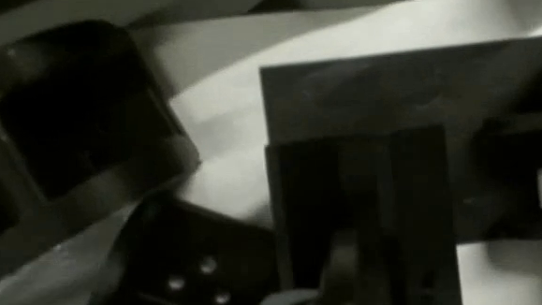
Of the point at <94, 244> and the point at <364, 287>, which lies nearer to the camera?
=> The point at <364, 287>, it seems.
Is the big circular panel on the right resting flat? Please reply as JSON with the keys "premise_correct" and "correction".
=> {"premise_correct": false, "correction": "The big panel on the right is not circular; it has straight edges and a square corner."}
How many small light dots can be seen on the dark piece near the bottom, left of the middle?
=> There are three small light dots on it.
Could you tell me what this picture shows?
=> It is a dim, blurry close-up of several dark objects over a lighter surface.
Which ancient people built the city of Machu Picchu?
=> The Inca built Machu Picchu.
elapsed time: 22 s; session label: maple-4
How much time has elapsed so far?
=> 22 seconds
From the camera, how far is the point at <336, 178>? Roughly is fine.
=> It's roughly 18cm from the lens.
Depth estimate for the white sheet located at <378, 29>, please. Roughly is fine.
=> Roughly 21cm.
